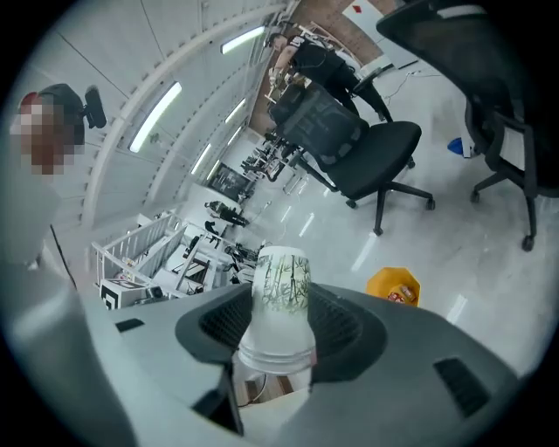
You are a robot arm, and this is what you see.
Question: Report the depth difference of the surface at [366, 202] with respect to the surface at [267, 342]. Give it in metres. No need to be exact.
Answer: ~0.90 m

Question: What depth does the camera see the surface at [165, 251] at (metres)? No need to be exact.
Answer: ~1.70 m

Question: how far away is the surface at [203, 140] from the camera in this shot
Give it in metres. No need to be exact.
Answer: ~3.63 m

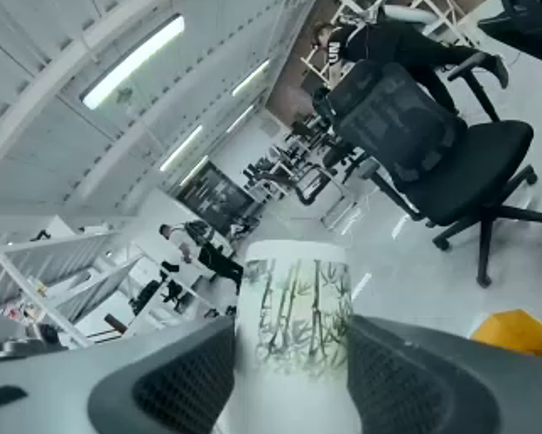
Question: Report the depth difference of the surface at [127, 286] with respect to the surface at [495, 225]. Give it in metres. No need to be exact.
Answer: ~1.89 m

Question: What depth does the camera see the surface at [407, 75] at (metres)? No need to be exact.
Answer: ~1.14 m

Question: how far away is the surface at [397, 152] from the camera in this shot
Give it in metres. No need to be exact.
Answer: ~1.22 m

